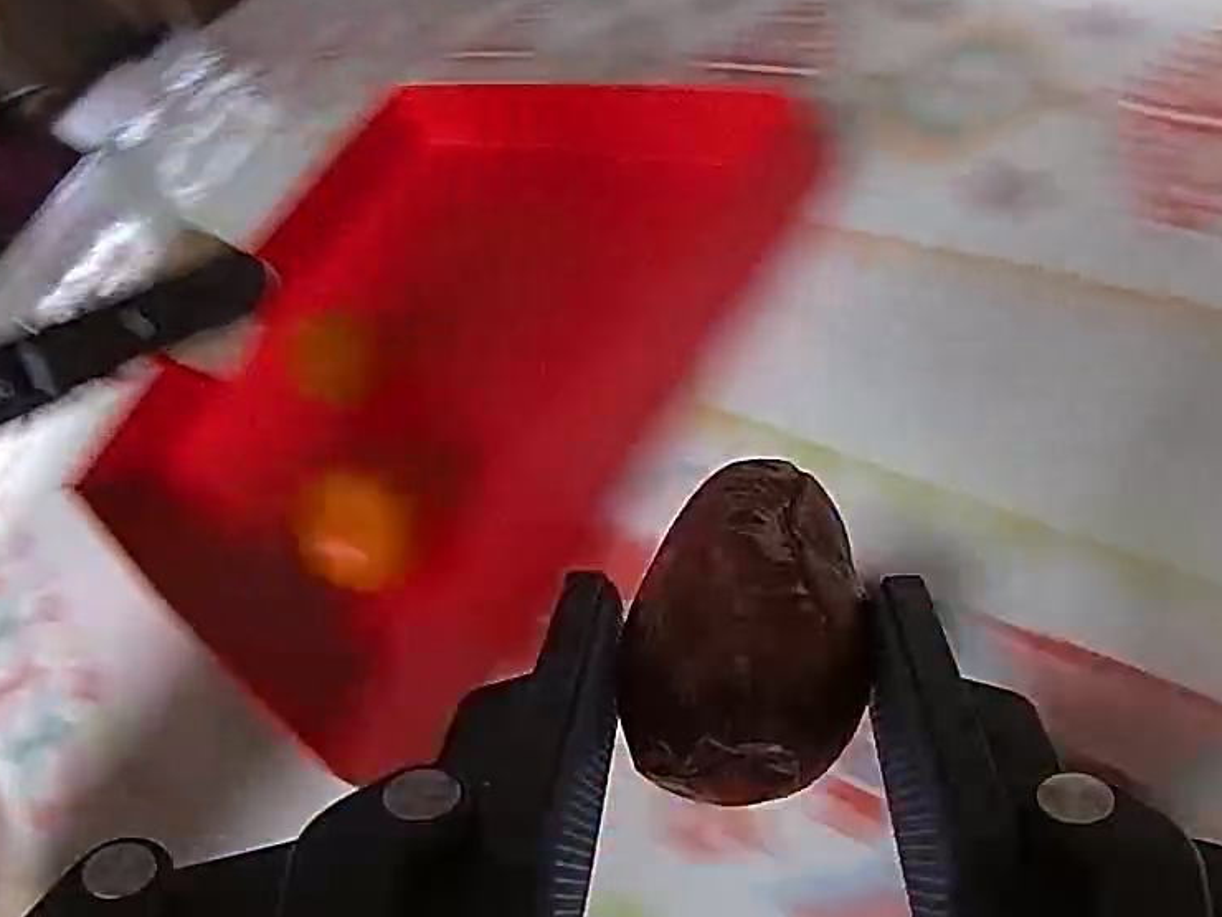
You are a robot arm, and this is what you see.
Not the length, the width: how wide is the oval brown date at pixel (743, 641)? 2.8 centimeters
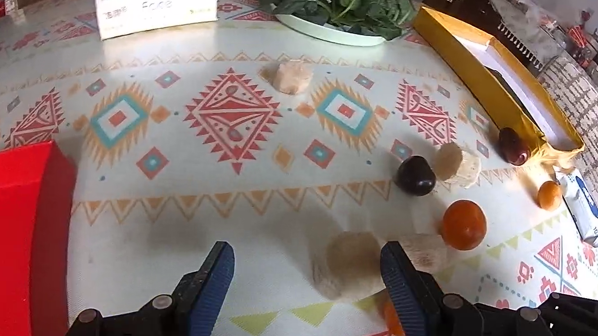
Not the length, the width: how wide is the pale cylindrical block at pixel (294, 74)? 2.9 centimeters
